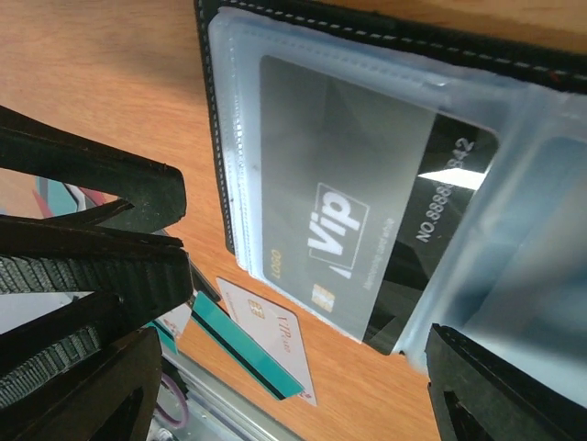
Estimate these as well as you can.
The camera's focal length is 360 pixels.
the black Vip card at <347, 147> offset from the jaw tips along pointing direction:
12 mm
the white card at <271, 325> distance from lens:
186 mm
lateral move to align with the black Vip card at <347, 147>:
Right by 12 mm
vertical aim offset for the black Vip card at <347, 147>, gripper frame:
Up by 50 mm
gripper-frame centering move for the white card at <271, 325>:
Left by 11 mm / down by 59 mm
